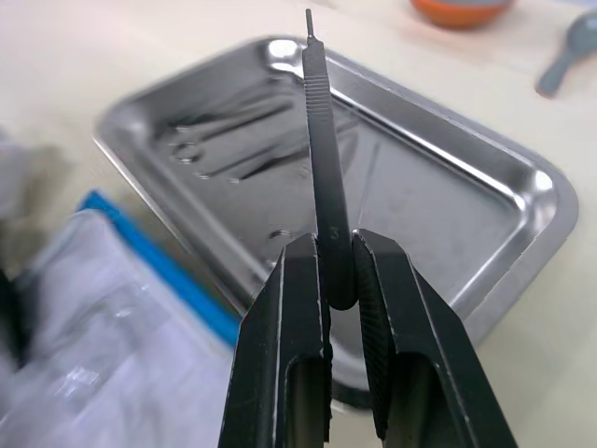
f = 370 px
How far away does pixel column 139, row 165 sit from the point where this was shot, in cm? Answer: 26.8 centimetres, roughly.
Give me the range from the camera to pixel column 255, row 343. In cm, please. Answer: Estimated at 6.2 centimetres.
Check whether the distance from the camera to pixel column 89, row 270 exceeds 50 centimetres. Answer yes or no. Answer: no
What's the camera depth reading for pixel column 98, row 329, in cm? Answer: 18.8 centimetres from the camera.
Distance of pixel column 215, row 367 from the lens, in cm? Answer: 17.0 centimetres from the camera.
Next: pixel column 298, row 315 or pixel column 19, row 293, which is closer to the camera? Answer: It looks like pixel column 298, row 315 is nearer.
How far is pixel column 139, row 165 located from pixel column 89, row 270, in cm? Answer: approx 9.0 centimetres
